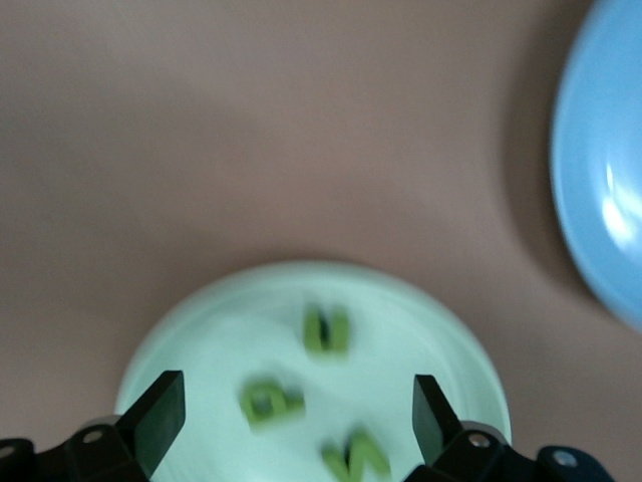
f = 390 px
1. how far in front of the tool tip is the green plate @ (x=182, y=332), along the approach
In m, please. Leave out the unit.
0.031
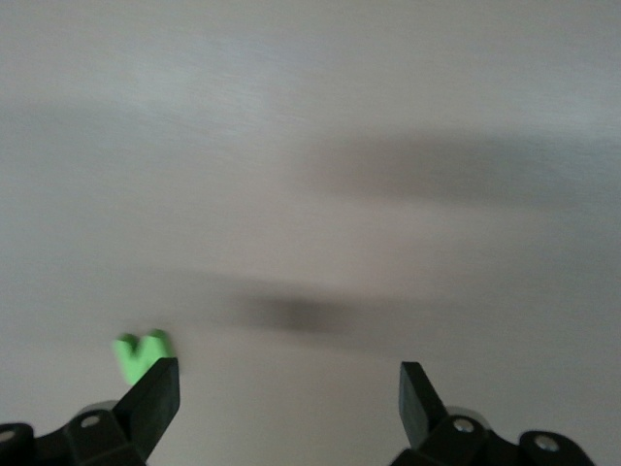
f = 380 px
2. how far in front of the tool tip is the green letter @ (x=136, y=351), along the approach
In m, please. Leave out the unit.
0.067
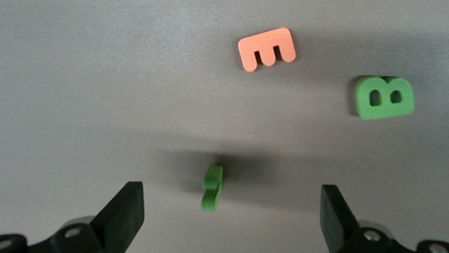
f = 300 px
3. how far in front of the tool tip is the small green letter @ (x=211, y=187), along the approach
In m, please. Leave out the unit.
0.013
